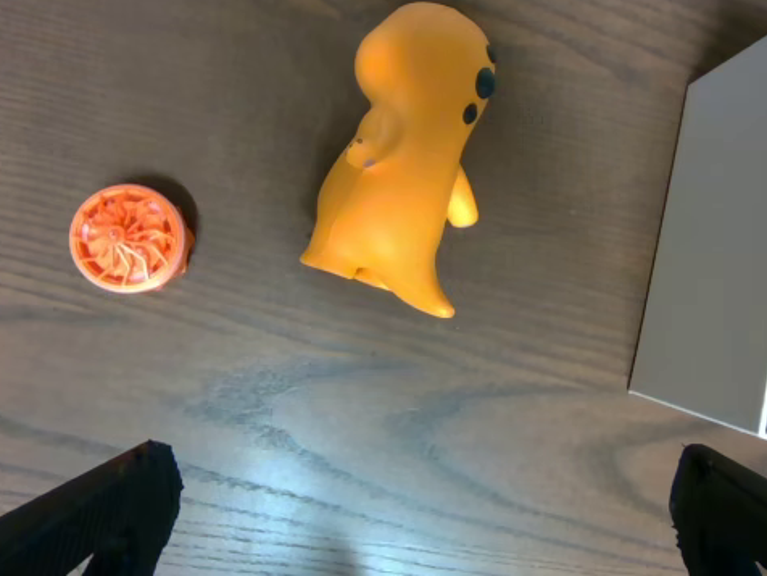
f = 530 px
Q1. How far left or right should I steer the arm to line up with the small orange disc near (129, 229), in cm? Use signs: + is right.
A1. -13.7

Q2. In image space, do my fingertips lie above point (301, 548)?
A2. yes

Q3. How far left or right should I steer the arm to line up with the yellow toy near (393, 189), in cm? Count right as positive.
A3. -1.0

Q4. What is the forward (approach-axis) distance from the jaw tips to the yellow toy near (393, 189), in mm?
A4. 146

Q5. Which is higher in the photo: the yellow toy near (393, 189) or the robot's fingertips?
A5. the yellow toy near (393, 189)

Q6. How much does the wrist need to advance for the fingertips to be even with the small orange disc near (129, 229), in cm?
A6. 16.2

